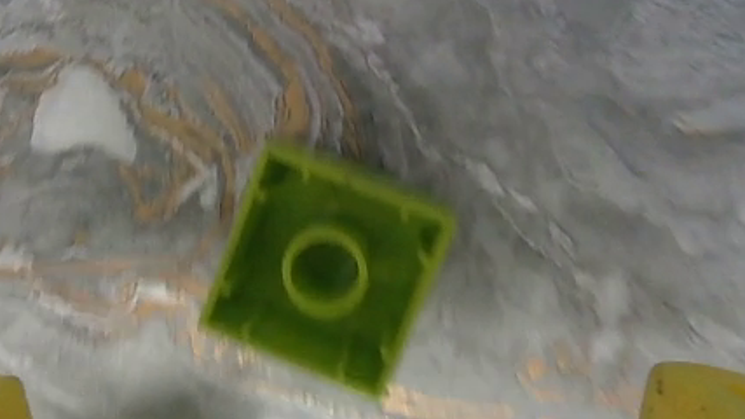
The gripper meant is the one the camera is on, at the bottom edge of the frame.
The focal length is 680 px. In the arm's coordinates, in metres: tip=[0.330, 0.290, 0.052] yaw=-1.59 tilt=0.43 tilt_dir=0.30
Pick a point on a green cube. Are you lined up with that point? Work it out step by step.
Green cube: pixel (335, 252)
Where the gripper would land: (348, 367)
Error right in the picture ~ -0.002 m
Error up in the picture ~ 0.017 m
Picture right, in the arm's axes = (cos(yaw), sin(yaw)) = (cos(-1.59), sin(-1.59)) = (-0.019, -1.000)
Picture up, in the arm's axes = (-sin(yaw), cos(yaw)) = (1.000, -0.019)
Move = error right * picture right + error up * picture up = -0.002 * (-0.019, -1.000) + 0.017 * (1.000, -0.019) = (0.017, 0.002) m
Goal = tip + move = (0.330, 0.290) + (0.017, 0.002) = (0.347, 0.292) m
Length of the move = sqrt(0.017**2 + 0.002**2) = 0.017 m
Lined up (within 0.02 m)? 0.017 < 0.02, so yes
